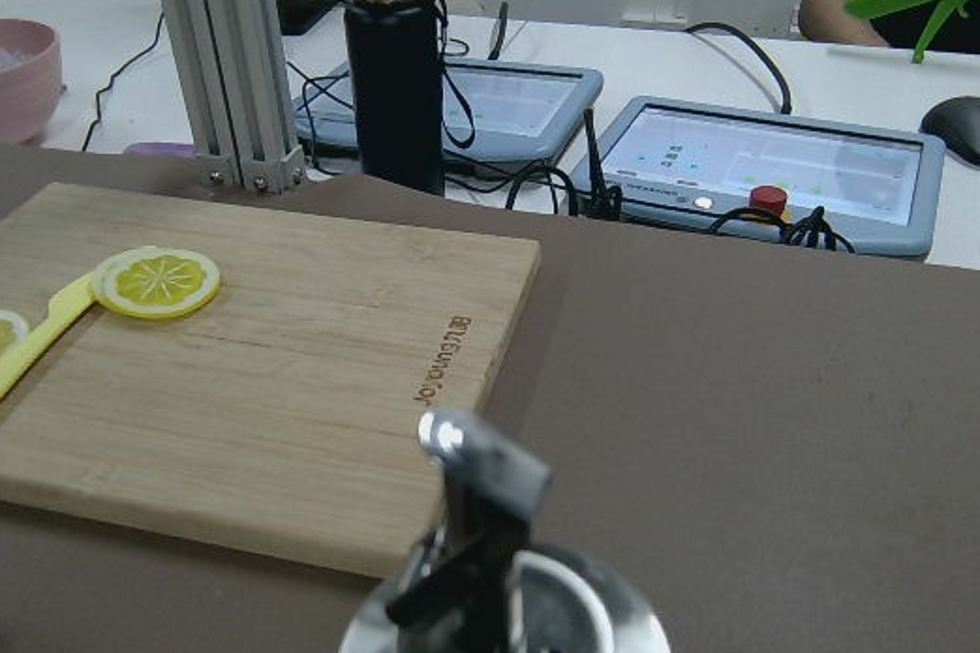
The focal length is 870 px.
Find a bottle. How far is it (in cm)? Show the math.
Position in the image: (391, 21)
Edges: (349, 68), (439, 61)
Apparent size = √((439 − 349)² + (68 − 61)²) = 90 px
True size ≈ 6.9 cm
Distance from the camera = focal length × true size / apparent size = 870 × 6.9 / 90 = 66.7 cm
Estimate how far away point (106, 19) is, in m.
1.221
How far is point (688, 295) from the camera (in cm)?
48.5
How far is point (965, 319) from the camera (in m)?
0.464
